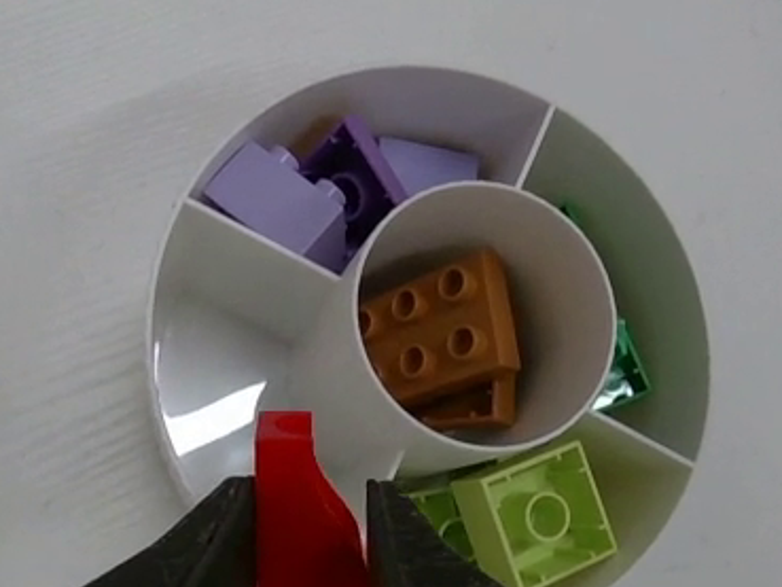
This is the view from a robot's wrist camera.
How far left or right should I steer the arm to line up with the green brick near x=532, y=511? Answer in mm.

56 right

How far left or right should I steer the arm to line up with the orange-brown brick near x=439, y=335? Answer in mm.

32 right

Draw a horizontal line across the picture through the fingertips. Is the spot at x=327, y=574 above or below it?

below

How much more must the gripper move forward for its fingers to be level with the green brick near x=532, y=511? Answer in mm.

32

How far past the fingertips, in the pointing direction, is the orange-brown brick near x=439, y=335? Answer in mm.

68

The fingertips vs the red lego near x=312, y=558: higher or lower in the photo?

higher

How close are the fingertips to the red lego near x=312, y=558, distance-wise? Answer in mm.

12

